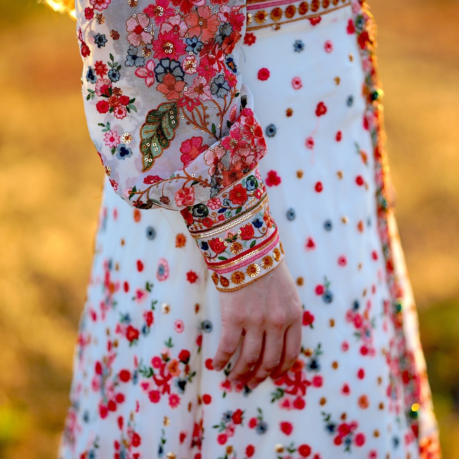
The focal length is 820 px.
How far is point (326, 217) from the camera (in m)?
0.914
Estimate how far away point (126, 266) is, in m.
0.951
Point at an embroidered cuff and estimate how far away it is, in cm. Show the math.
Location: (236, 233)
Edges: (234, 182), (239, 288)
Span in the image = √((239 − 234)² + (288 − 182)²) = 106 px
True span ≈ 10.3 cm
Distance = focal length × true span ÷ span in the image = 820 × 10.3 ÷ 106 = 79.7 cm
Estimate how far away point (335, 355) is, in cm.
91.0
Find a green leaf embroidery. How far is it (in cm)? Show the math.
Location: (157, 132)
Edges: (142, 171), (170, 103)
Span in the image = √((170 − 142)² + (171 − 103)²) = 74 px
True span ≈ 7.0 cm
Distance = focal length × true span ÷ span in the image = 820 × 7.0 ÷ 74 = 77.6 cm
